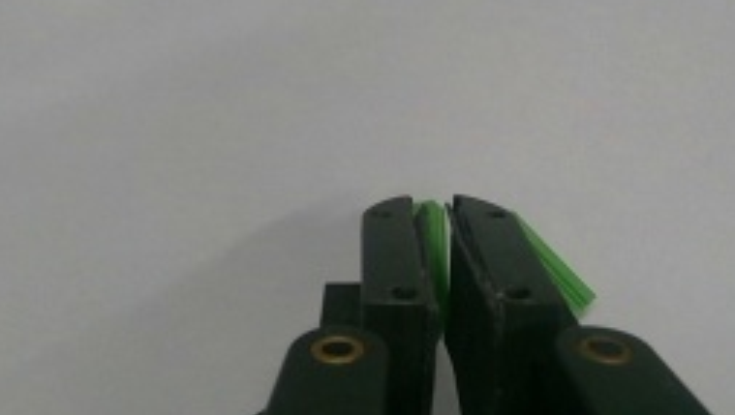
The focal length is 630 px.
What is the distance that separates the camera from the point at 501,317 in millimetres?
71

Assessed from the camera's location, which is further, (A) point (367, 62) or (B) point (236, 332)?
(A) point (367, 62)

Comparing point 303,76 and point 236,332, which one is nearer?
point 236,332

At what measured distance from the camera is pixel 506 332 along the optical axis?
0.071m

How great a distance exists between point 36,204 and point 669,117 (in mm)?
142

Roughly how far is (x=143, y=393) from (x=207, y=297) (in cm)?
2.0

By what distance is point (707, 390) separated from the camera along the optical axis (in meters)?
0.121

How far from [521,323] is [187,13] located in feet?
0.372

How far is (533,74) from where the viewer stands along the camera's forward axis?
15.3 cm

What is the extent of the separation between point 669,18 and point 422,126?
8.0cm

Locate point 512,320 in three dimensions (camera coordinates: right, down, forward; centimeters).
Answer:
(1.6, 1.3, 7.1)

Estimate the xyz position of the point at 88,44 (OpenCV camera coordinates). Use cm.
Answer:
(-6.2, -3.6, 14.0)

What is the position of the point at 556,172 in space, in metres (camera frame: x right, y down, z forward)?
(0.042, -0.008, 0.140)

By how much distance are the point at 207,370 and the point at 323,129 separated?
0.184 ft

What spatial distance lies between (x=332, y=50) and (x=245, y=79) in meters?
0.022

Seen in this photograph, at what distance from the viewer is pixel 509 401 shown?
73 mm

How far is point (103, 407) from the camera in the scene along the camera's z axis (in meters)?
0.105

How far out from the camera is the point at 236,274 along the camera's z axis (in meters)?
0.119

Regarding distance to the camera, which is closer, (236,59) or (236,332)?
(236,332)

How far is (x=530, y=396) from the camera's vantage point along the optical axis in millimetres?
73

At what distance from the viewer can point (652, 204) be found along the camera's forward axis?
0.139 m
